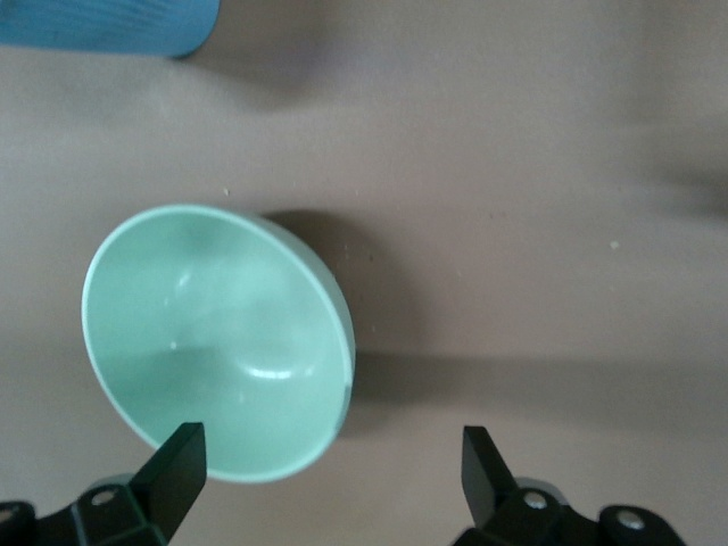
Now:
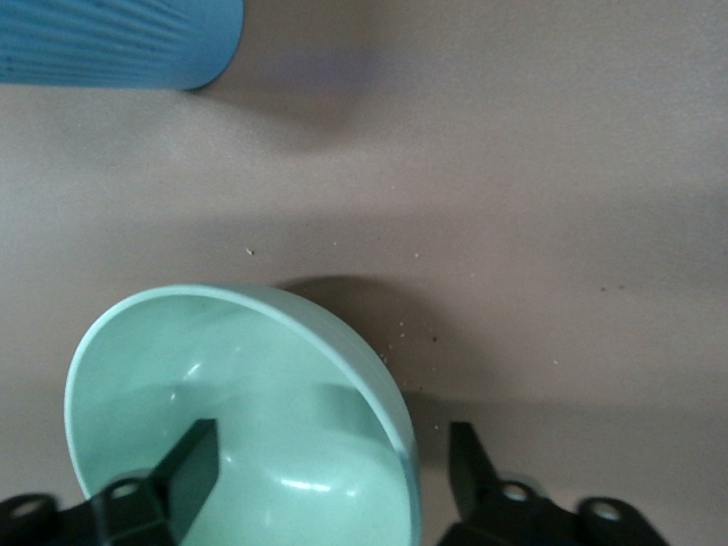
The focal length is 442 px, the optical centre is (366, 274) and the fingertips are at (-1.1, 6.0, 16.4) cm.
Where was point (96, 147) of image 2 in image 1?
[94, 103]
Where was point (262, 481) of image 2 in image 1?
[238, 371]
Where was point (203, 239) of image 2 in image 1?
[187, 181]
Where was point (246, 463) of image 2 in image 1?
[225, 357]
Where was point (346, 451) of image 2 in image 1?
[304, 342]
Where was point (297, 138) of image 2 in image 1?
[264, 99]
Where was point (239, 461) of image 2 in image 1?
[220, 355]
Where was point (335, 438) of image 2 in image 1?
[296, 331]
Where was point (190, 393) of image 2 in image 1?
[180, 299]
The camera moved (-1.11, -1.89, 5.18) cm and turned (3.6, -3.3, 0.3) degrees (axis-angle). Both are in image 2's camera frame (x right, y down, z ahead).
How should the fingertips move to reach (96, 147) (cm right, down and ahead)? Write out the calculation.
Match in image 1: (94, 103)
Lens distortion: small
Corrected for the turn = (94, 103) rotated by (-3.6, 3.3, -0.3) degrees = (132, 140)
Parallax in x = 132 - 96 = 36 px
Pixels from centre = 132 - 366 = -234 px
Depth = (focal length * move right - pixels from centre * move ahead) / parallax = (442 * (-1.11) - (-234) * 5.18) / 36 = (-490.62 - (-1212.12)) / 36 = 721.5 / 36 = 20.0 cm
Right of the camera ≈ -12.4 cm
Down from the camera ≈ -5.8 cm
From the fingertips = (right, down, depth) - fingertips = (-12.4, -5.8, 20.0) - (-1.1, 6.0, 16.4) = (-11.3, -11.8, 3.6) cm
Between the fingers? no
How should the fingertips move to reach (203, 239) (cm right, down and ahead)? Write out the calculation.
Match in image 1: (187, 181)
Lens distortion: small
Corrected for the turn = (187, 181) rotated by (-3.6, 3.3, -0.3) degrees = (217, 212)
Parallax in y = 212 - 239 = -27 px
Pixels from centre = 212 - 274 = -62 px
Depth = (focal length * move down - pixels from centre * move ahead) / parallax = (442 * (-1.89) - (-62) * 5.18) / (-27) = (-835.38 - (-321.16)) / (-27) = -514.22 / (-27) = 19.0 cm
Right of the camera = (x - centre x) * depth / focal length = (203 - 366) * 19.0 / 442 = -7.0 cm
Down from the camera = (y - centre y) * depth / focal length = (239 - 274) * 19.0 / 442 = -1.5 cm
From the fingertips = (right, down, depth) - fingertips = (-7.0, -1.5, 19.0) - (-1.1, 6.0, 16.4) = (-5.9, -7.5, 2.6) cm
Between the fingers? no
